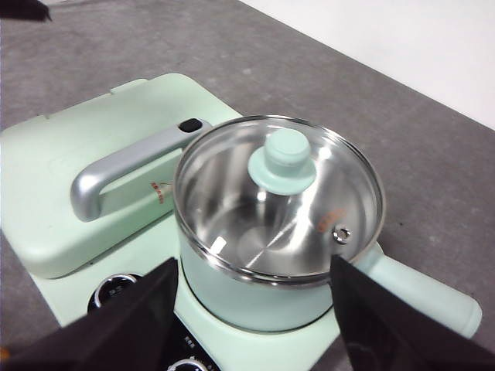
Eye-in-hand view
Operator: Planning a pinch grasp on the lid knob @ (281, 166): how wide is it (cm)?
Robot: 4.3
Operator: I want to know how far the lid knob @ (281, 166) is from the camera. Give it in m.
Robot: 0.229
